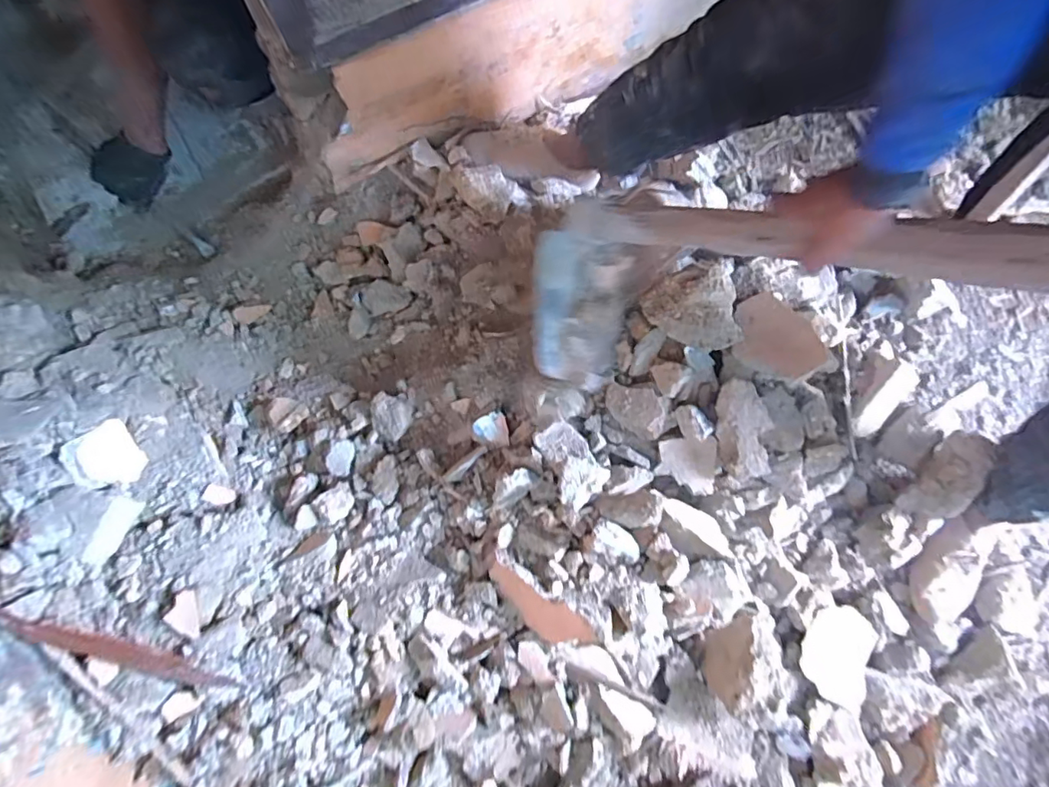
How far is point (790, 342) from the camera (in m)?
0.724
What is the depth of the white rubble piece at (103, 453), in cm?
79.8
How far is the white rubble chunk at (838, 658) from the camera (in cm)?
86.6
